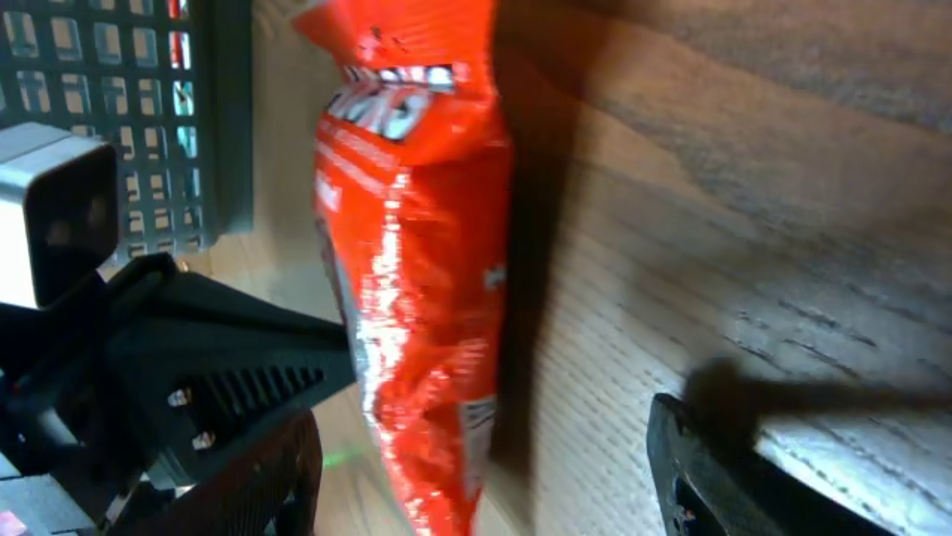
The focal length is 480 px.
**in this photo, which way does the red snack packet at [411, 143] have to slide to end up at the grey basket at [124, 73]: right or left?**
Left

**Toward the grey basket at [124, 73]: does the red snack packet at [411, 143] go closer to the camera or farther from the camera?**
Farther

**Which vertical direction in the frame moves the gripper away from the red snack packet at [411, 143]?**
Down

